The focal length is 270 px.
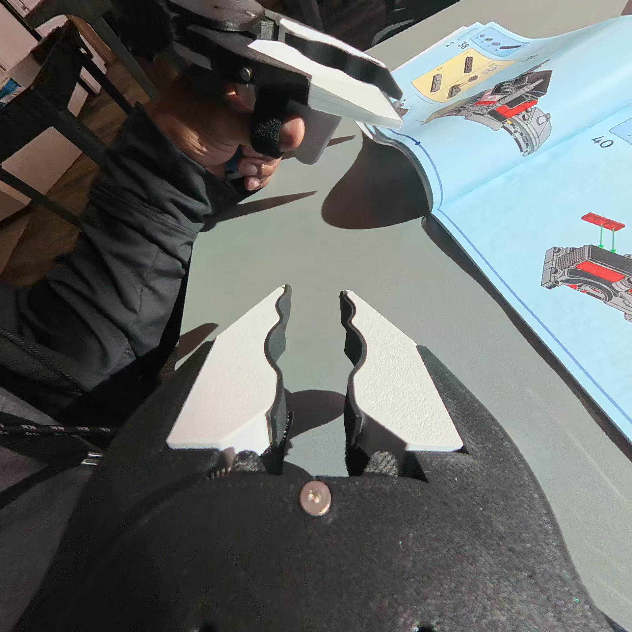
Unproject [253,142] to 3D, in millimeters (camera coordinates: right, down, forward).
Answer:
(-45, -125, 191)

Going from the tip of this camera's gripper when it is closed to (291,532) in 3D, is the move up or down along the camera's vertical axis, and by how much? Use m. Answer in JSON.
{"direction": "down", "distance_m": 0.052}

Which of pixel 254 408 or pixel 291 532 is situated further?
pixel 254 408

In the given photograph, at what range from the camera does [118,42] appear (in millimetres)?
1153

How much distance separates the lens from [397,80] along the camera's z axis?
9.73 inches

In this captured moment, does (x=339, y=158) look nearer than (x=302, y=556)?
No

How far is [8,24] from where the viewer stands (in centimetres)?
312.1

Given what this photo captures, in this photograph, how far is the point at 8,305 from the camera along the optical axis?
0.24m

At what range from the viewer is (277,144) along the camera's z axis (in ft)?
0.62

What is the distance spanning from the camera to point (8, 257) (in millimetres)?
2717

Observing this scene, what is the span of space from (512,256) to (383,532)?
0.16m

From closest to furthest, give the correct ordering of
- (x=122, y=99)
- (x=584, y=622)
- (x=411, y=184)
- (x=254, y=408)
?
(x=584, y=622)
(x=254, y=408)
(x=411, y=184)
(x=122, y=99)

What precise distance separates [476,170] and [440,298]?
8.0cm

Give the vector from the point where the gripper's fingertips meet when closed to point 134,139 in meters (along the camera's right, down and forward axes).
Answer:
(-0.139, -0.122, 0.053)

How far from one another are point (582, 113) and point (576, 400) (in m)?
0.16

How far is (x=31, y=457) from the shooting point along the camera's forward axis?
177 mm

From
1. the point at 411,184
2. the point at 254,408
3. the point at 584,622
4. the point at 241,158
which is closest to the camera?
the point at 584,622

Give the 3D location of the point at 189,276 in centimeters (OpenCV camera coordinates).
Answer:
(-11.8, -3.7, 24.9)

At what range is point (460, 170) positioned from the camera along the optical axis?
0.521ft

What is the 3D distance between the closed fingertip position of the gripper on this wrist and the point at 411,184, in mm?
119

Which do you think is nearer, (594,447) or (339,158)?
(594,447)

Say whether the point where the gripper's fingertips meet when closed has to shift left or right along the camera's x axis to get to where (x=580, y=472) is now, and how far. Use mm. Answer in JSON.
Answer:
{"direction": "right", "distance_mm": 110}

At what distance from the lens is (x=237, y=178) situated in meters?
0.26

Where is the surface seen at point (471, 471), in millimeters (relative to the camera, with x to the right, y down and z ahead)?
(35, 35, 59)

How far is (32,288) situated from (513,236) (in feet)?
1.30

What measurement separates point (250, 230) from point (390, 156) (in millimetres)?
135

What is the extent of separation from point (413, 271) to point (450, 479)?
133 millimetres
